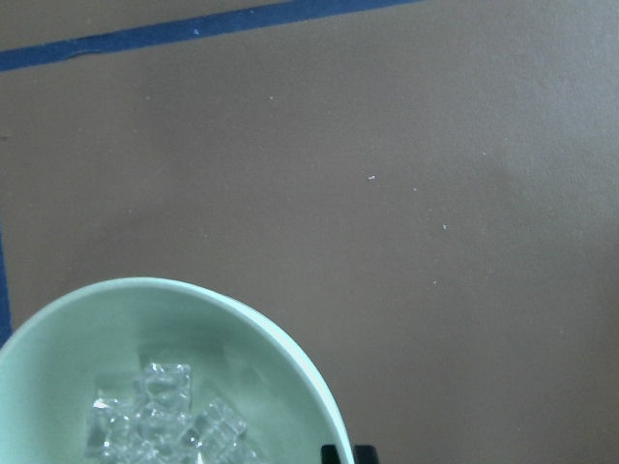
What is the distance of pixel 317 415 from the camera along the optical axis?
0.190 metres

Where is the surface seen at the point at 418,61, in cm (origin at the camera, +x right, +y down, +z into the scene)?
(5.0, -7.8, 20.7)

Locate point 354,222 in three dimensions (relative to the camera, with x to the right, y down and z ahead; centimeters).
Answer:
(2.0, -0.4, 20.9)

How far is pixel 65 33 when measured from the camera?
0.711ft

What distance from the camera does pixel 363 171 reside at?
209mm

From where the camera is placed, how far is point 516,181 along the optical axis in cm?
20.5

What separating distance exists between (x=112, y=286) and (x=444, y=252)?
143 mm

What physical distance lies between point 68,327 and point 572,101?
0.778 feet

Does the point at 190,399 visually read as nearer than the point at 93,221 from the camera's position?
Yes

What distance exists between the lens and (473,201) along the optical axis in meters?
0.206

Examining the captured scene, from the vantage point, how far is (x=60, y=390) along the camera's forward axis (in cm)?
18.2

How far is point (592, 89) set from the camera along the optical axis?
203 mm

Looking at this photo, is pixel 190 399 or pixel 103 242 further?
pixel 103 242

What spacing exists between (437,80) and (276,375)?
0.151 metres

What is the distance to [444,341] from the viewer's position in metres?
0.207

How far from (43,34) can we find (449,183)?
0.685 feet

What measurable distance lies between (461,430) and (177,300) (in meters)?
0.142

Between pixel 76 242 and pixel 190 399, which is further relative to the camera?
pixel 76 242

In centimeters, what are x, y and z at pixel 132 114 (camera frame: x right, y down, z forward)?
(-8.5, -5.6, 21.5)

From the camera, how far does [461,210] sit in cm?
20.7

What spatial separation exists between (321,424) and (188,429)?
0.056 m
